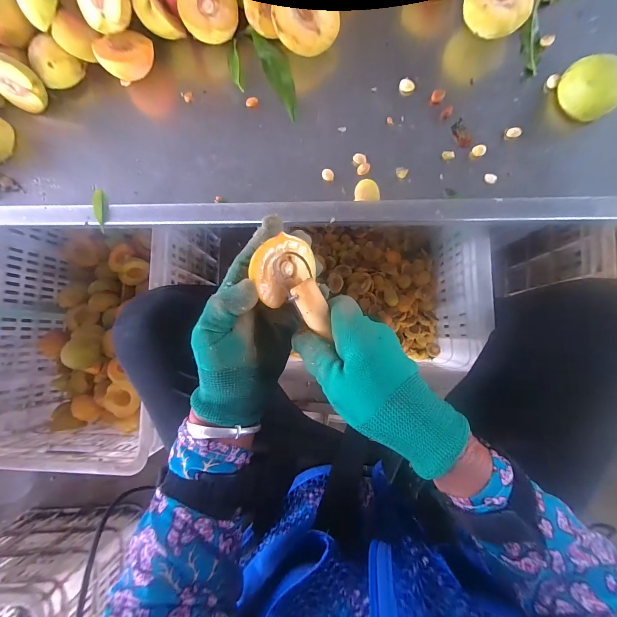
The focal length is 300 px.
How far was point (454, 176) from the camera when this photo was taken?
0.345 meters

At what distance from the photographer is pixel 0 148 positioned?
0.387 m

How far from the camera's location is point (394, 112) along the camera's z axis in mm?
358

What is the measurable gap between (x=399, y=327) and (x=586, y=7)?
0.481 metres

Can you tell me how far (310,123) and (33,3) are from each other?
345 millimetres

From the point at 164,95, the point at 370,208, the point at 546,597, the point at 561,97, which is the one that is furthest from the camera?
the point at 164,95

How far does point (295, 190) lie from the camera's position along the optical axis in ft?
1.209

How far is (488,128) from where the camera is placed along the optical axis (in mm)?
345

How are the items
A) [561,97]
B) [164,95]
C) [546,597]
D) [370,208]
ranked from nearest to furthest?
[546,597], [370,208], [561,97], [164,95]

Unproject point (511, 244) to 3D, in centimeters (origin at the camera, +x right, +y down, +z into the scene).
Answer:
(44.2, -13.9, 65.8)

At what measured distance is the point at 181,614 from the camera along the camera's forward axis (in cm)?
21.1

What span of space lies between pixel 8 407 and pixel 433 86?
0.880 metres

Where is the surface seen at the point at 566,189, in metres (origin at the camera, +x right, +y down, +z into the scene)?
(0.278, -0.128, 0.327)

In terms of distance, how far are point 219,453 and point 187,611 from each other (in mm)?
104

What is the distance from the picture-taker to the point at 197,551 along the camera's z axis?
23.1cm

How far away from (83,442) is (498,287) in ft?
3.027

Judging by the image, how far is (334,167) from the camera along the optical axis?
360 millimetres

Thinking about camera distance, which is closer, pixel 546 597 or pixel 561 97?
pixel 546 597

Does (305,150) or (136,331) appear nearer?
(136,331)

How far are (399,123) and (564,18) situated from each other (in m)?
0.223

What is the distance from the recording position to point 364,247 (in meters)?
0.655

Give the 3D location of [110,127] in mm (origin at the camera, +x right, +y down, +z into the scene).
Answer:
(-260, -237, 397)

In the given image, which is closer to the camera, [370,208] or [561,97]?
[370,208]
